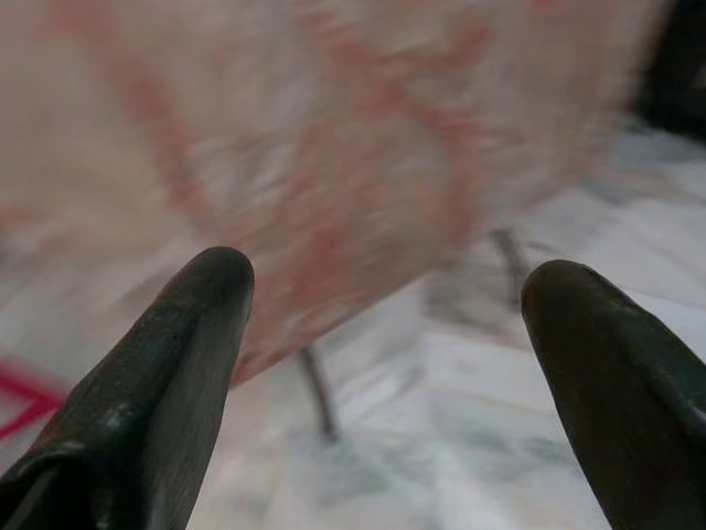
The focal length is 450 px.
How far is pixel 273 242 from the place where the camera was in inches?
19.48

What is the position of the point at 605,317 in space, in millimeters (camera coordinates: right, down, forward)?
(42, 9, 75)

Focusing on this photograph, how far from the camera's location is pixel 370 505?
0.76m

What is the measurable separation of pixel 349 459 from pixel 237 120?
0.63 metres

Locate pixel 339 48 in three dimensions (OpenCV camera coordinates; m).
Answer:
(-0.015, -0.197, 0.402)

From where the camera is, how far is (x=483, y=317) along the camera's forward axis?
95.4 centimetres

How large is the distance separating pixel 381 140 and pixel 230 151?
17.7 centimetres

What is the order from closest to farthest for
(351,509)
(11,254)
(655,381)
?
(655,381) → (11,254) → (351,509)

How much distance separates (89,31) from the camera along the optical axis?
0.955ft

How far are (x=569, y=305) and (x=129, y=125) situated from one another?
0.35 meters

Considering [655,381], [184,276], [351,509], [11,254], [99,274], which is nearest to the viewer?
[655,381]

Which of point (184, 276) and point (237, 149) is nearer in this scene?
point (184, 276)

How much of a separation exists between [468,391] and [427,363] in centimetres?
9.4

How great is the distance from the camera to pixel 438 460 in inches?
31.06

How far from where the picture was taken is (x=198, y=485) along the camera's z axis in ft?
0.24

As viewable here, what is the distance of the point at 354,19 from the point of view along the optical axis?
394mm

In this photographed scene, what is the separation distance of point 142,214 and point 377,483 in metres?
0.61

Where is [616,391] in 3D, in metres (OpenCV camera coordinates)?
(0.041, 0.019, 0.069)

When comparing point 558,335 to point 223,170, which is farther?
point 223,170

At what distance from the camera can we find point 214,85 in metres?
0.36

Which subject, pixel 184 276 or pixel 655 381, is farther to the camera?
pixel 184 276

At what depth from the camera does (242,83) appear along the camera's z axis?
0.37 meters

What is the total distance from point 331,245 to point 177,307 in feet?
1.58
